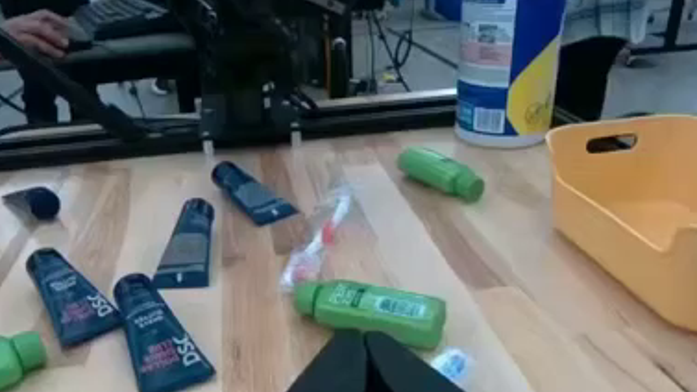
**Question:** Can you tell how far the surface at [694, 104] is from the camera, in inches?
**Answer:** Roughly 147 in.

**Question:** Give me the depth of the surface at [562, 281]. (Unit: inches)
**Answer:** Roughly 17 in.

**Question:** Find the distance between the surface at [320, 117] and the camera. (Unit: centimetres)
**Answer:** Roughly 80 cm.

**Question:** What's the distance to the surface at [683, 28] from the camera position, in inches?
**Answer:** Roughly 202 in.

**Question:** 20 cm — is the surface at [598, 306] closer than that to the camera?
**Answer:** No.

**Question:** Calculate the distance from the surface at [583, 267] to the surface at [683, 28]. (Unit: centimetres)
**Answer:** Roughly 548 cm.

